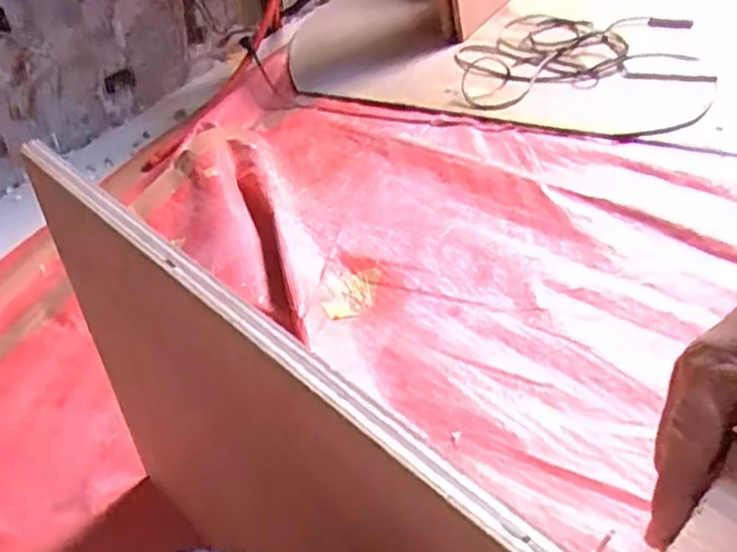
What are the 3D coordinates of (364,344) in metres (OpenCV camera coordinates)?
(-0.006, 0.099, 0.986)

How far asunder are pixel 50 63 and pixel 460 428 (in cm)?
106.6

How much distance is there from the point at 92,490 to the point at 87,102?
917 millimetres

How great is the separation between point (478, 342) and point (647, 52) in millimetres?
979

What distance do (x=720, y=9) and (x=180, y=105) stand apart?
1.34 m

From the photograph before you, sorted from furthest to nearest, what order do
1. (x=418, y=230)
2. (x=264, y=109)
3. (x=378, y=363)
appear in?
(x=264, y=109)
(x=418, y=230)
(x=378, y=363)

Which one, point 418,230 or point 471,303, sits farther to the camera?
point 418,230

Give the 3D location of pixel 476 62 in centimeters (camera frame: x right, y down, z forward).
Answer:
(25.4, -50.6, 160.0)

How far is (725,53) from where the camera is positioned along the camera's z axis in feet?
5.14

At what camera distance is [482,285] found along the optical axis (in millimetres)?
1074

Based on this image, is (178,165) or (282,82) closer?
(178,165)

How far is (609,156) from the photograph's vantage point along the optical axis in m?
1.34

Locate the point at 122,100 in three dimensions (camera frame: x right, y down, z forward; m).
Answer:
(-0.551, -0.394, 1.500)

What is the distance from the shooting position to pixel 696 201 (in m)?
1.24

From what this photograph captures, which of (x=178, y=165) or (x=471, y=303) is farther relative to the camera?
(x=178, y=165)

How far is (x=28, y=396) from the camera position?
878 millimetres

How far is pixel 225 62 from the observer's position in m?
1.70

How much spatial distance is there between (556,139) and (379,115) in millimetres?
382

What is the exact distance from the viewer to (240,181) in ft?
4.24

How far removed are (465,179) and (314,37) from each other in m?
0.71

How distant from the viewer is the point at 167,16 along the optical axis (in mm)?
1468

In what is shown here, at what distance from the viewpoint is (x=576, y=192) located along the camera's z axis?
1.26 m

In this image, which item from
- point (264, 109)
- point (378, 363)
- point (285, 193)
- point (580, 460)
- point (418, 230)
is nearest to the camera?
point (580, 460)
